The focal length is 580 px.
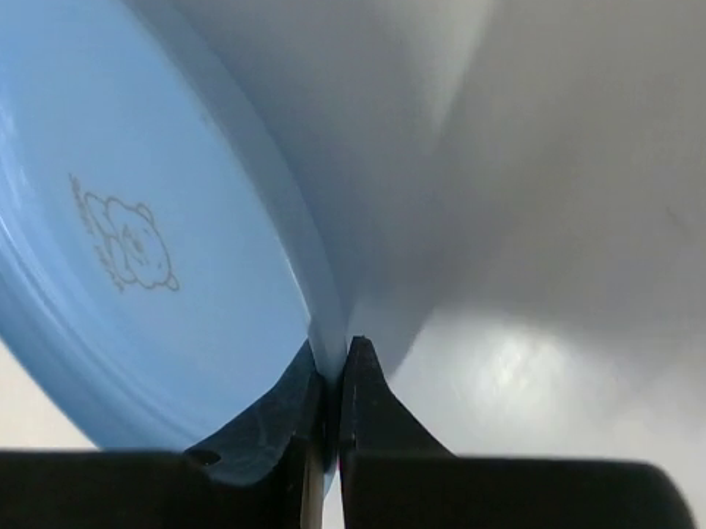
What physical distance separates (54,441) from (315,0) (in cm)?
28.1

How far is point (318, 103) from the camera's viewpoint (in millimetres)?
146

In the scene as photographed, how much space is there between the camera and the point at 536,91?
0.391ft

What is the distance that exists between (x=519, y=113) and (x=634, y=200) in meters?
0.03

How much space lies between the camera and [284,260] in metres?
0.14

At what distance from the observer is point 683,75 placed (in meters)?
0.10

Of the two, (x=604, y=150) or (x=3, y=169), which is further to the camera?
(x=3, y=169)

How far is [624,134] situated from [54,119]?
15.7 centimetres

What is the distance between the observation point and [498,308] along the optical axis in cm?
14.3

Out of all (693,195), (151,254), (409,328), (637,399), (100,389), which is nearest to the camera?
(693,195)

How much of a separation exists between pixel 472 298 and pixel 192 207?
0.08 m

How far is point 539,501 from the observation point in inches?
1.24

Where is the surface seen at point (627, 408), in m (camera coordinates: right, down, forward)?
(0.065, 0.034, 0.134)

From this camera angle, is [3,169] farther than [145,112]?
Yes

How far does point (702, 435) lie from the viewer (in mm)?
127

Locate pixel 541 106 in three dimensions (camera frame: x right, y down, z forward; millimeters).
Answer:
(39, -33, 120)

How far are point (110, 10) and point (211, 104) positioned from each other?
3.3 centimetres

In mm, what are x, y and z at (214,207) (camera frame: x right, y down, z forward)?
(-37, -15, 153)

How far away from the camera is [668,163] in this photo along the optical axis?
112mm

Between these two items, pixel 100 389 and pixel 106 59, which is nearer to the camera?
pixel 106 59

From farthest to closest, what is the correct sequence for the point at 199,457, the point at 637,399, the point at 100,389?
the point at 100,389, the point at 637,399, the point at 199,457

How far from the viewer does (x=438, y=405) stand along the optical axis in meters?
0.16
